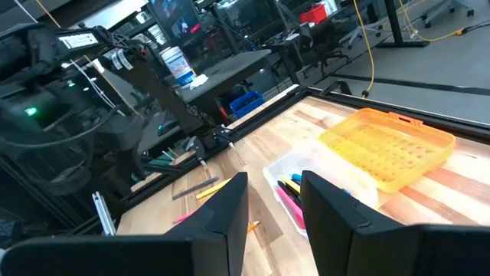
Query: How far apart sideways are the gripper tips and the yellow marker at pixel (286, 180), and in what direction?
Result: The side-to-side move that centers the gripper on the yellow marker at pixel (286, 180) is 6.1 cm right.
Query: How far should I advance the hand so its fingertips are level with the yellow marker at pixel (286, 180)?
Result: The gripper's remaining advance to be level with the yellow marker at pixel (286, 180) is 33.5 cm.
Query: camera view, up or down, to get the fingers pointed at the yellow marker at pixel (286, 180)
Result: To aim directly at the yellow marker at pixel (286, 180), the end effector must shift, in its own camera frame, down.
